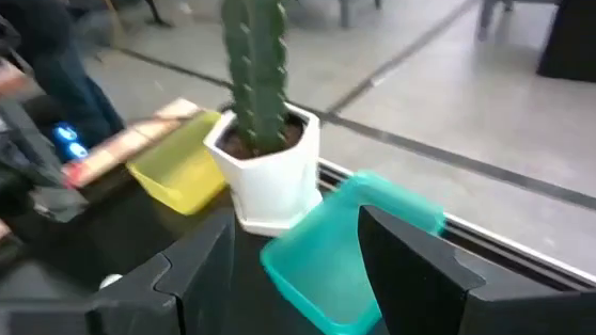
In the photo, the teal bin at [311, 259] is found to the right of the gripper.
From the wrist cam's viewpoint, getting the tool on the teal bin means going down.
